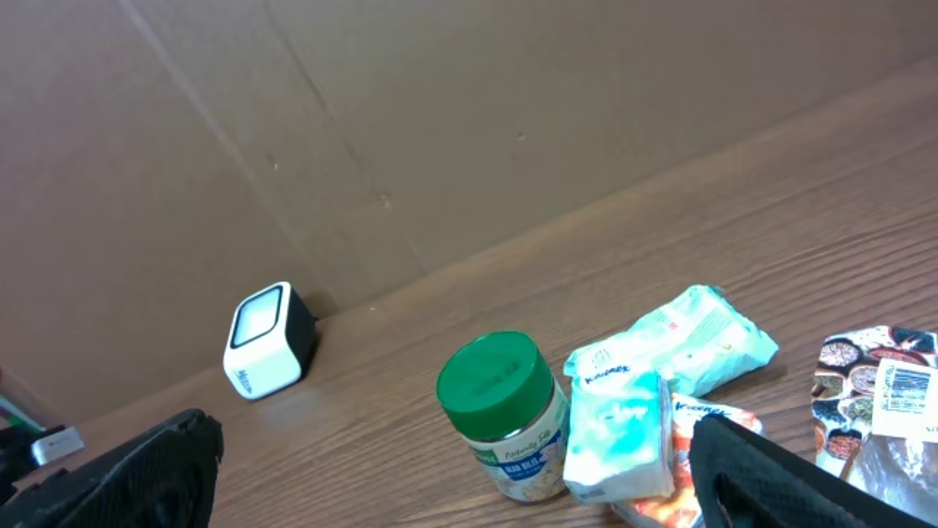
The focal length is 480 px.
Query: If you cut the photo vertically between the jar seen at <500, 393> and the smaller tissue pack seen at <695, 338>, would the smaller tissue pack seen at <695, 338> be on the right-hand piece?
Result: Yes.
Query: Of the smaller tissue pack seen at <695, 338> or the jar seen at <500, 393>, which one would someone be wrong to call the one on the right in this photo?
Result: The jar.
